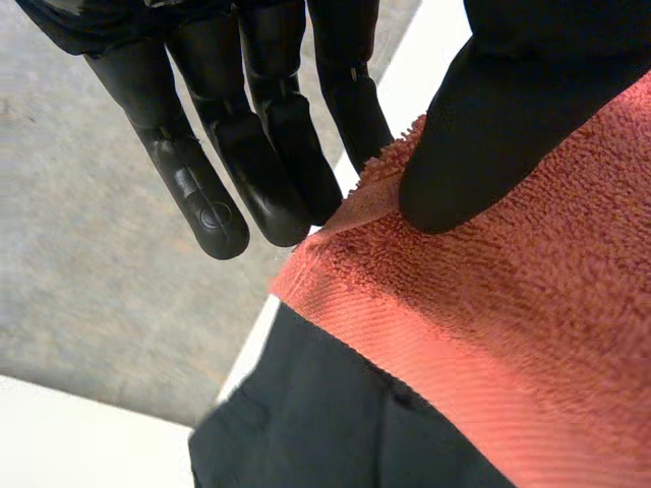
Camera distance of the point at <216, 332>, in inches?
24.1 inches
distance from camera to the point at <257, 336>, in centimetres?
58.4 centimetres
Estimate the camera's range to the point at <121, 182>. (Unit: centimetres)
53.3 centimetres
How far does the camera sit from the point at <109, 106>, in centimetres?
51.1 centimetres
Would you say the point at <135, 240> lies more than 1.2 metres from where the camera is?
no
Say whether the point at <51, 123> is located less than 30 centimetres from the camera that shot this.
no
